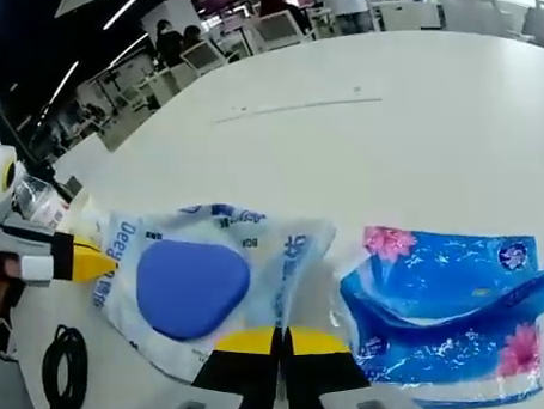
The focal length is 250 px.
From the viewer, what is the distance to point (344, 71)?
424 millimetres

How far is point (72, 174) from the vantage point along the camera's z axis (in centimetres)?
153.5

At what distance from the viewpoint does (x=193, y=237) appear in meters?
0.20

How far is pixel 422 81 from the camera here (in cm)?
30.6

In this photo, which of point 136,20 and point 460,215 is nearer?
point 460,215

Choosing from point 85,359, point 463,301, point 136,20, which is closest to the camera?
point 463,301

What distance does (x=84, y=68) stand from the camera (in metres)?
3.77

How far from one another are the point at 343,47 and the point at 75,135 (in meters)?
5.89

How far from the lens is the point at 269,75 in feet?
1.83

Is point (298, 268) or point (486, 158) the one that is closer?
point (298, 268)

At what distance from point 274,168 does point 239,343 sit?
0.20 metres

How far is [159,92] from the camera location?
11.745 feet

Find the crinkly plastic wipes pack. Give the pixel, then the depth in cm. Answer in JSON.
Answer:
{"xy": [202, 284], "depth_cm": 16.7}

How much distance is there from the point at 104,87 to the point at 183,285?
6.06 metres

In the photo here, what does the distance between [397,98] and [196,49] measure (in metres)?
2.69

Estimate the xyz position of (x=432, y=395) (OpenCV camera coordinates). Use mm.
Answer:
(80, 95, 80)

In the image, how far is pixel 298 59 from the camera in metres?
0.60

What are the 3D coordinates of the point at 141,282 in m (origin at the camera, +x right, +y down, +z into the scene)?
(-0.114, 0.067, 0.192)
